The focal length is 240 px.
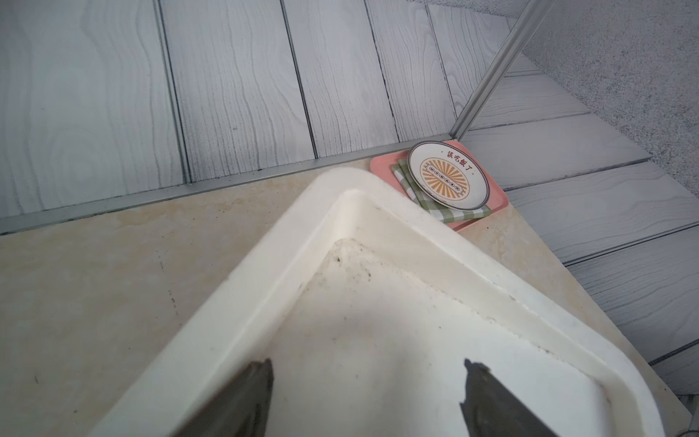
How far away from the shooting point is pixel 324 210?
0.105 m

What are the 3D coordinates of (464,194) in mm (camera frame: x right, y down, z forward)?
(231, -67, 515)

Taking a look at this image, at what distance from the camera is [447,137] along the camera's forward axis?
667 mm

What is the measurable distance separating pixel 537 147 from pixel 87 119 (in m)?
0.785

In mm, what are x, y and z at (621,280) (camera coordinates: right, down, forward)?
(544, 99, 497)

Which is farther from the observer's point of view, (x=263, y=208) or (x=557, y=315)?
(x=263, y=208)

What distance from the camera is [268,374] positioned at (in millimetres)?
92

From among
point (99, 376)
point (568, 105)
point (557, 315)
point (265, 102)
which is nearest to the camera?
point (557, 315)

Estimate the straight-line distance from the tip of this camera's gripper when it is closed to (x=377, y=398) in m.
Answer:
0.027

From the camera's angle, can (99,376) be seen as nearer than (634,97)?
Yes

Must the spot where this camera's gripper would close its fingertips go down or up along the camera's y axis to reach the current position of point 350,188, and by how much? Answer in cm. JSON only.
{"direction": "up", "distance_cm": 6.8}

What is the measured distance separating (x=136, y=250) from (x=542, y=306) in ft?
1.425

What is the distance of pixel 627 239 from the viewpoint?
1.558 ft

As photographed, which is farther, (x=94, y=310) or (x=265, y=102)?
(x=265, y=102)

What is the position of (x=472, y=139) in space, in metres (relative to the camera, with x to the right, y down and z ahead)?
(0.320, -0.227, 0.668)

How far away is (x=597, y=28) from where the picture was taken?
17.47 inches

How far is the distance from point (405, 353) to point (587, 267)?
0.637 m

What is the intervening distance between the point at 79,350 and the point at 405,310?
357 millimetres

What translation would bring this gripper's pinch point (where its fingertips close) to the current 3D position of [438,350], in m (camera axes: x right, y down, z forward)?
(0.043, 0.009, 0.032)

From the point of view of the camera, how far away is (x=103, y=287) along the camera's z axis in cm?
29.2

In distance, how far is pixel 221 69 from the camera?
0.334 metres

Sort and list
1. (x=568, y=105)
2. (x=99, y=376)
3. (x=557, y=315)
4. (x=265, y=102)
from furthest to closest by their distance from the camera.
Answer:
(x=568, y=105), (x=265, y=102), (x=99, y=376), (x=557, y=315)

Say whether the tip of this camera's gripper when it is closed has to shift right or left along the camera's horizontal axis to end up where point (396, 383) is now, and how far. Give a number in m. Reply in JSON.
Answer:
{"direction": "right", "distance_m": 0.019}

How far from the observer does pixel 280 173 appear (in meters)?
0.453

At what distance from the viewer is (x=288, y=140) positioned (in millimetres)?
447

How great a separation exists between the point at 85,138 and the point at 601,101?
83.5 centimetres

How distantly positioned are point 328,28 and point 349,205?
0.364 m
